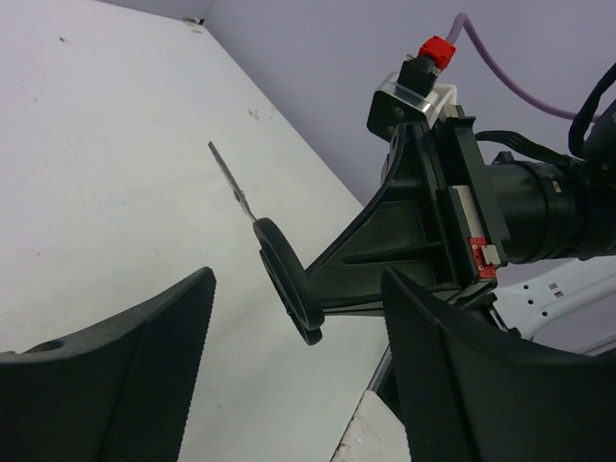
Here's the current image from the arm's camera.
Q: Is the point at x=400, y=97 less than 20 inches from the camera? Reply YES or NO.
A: YES.
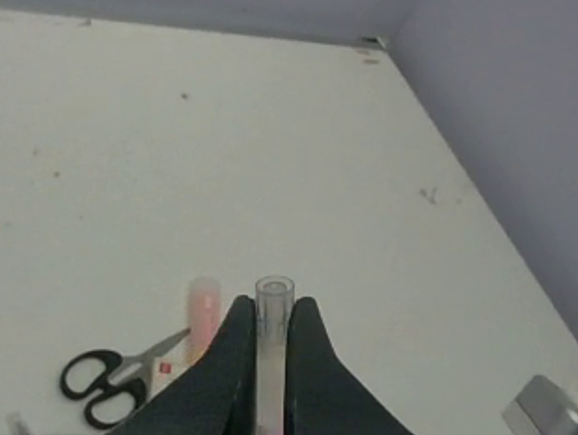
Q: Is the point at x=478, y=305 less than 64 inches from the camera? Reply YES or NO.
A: YES.
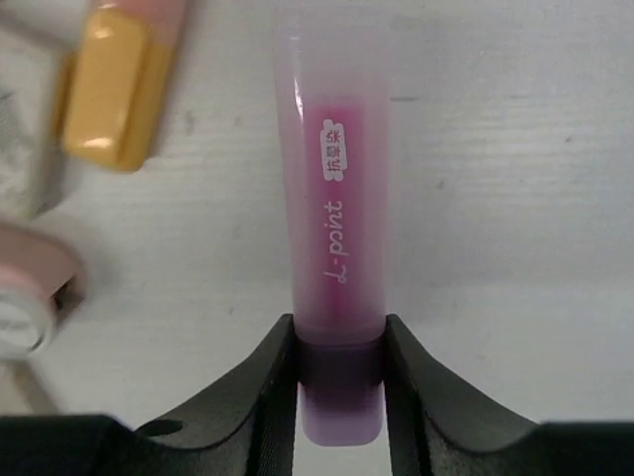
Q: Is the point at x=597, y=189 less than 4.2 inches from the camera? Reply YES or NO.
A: NO.
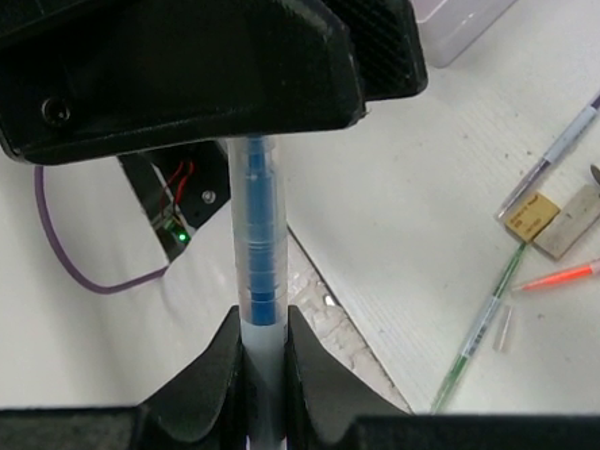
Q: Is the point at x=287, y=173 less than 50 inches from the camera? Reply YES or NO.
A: YES.
